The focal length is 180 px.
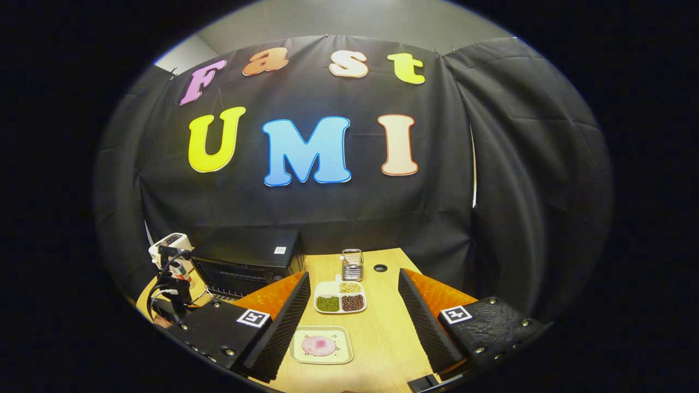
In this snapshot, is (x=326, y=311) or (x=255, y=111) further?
(x=255, y=111)

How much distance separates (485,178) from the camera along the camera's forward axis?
611 mm

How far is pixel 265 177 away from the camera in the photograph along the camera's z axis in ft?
1.994

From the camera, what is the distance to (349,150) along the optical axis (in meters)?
0.634

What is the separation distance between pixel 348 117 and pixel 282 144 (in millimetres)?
277

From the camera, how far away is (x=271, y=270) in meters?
0.371

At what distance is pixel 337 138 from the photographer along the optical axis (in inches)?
24.13

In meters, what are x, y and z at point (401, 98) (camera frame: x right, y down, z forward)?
(0.215, -0.496, 0.603)

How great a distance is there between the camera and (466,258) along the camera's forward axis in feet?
2.447

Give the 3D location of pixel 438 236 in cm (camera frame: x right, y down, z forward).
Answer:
(42.5, 19.5, 75.1)

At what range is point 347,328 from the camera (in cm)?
34.4

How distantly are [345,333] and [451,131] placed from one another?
0.935 meters

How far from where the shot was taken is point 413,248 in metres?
0.777

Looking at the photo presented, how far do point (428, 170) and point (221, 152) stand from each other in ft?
2.890

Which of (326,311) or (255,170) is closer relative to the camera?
(326,311)

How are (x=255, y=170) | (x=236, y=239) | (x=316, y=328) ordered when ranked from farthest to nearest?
(x=255, y=170) → (x=236, y=239) → (x=316, y=328)

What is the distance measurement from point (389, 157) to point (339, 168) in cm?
20.2

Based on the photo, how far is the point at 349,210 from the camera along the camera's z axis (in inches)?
27.45

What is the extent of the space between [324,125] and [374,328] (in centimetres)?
76.4

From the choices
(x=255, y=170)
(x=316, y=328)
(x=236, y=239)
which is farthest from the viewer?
(x=255, y=170)

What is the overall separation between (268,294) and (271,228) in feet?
2.086

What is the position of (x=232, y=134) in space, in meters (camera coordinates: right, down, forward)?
(-0.472, -0.304, 0.531)

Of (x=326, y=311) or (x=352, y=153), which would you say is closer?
(x=326, y=311)
